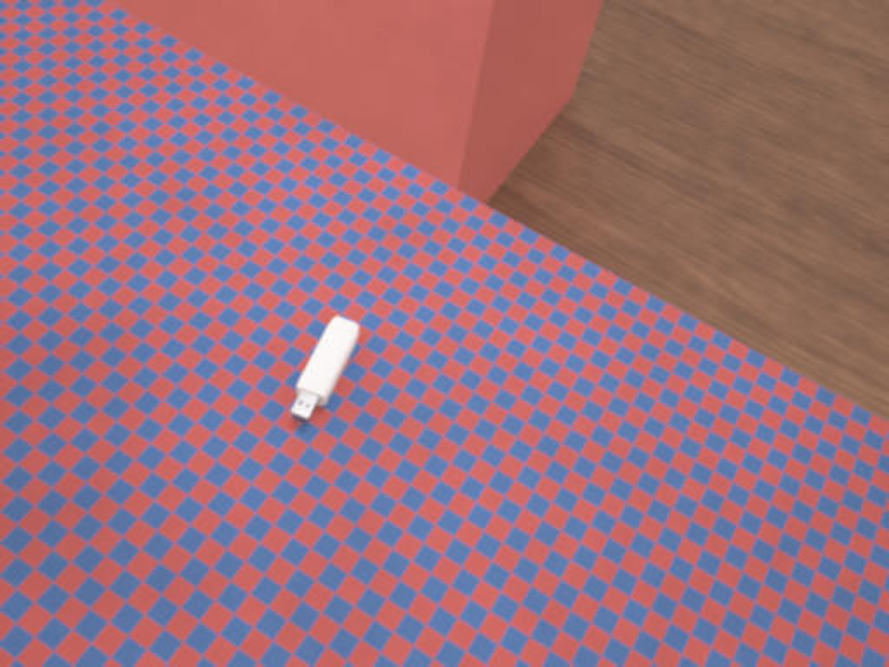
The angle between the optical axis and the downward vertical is 34°.
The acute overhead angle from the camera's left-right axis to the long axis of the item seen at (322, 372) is 71°.
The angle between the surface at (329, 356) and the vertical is 89°.
